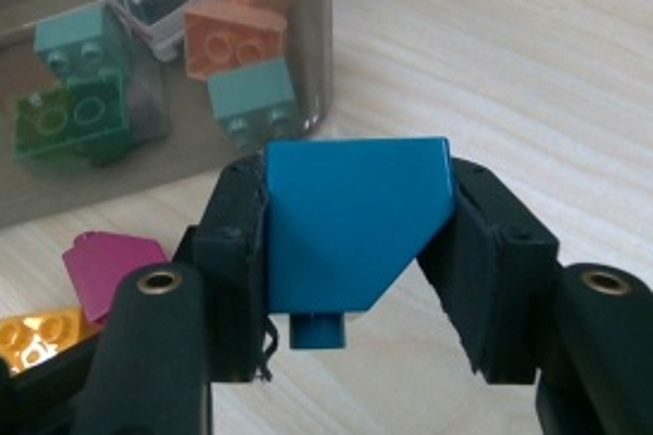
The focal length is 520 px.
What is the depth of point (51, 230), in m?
0.224
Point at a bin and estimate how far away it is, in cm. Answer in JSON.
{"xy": [17, 65], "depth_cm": 13.9}
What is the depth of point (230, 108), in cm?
18.8
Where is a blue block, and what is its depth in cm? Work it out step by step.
Position in the image: (359, 209)
Endpoints: (359, 142), (359, 309)
Span in pixels = 309 − 142 = 167 px
Actual span ≈ 2.8 cm
Depth = focal length × actual span / span in pixels = 520 × 2.8 / 167 = 8.7 cm
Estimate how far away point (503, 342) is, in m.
0.076
